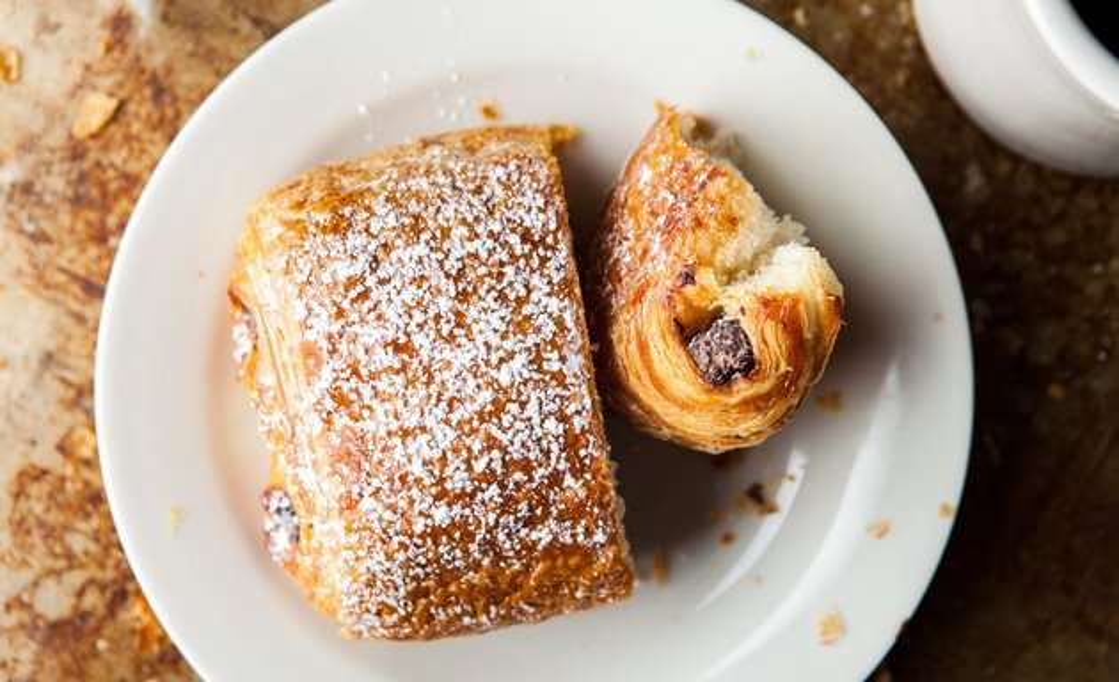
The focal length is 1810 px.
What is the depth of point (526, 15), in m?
0.378
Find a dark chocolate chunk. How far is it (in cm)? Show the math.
Location: (279, 524)
Opposite edges: (276, 489), (283, 560)
Apparent size = √((283 - 276)² + (560 - 489)²) = 71 px
Physical size ≈ 1.5 cm
Distance = focal length × physical size / apparent size = 1810 × 1.5 / 71 = 38.2 cm
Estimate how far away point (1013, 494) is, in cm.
40.9
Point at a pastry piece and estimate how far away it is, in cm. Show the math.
Location: (428, 389)
Opposite edges: (393, 148), (468, 631)
Apparent size = √((468 - 393)² + (631 - 148)²) = 489 px
Physical size ≈ 9.4 cm
Distance = focal length × physical size / apparent size = 1810 × 9.4 / 489 = 34.8 cm
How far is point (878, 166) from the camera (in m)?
0.378
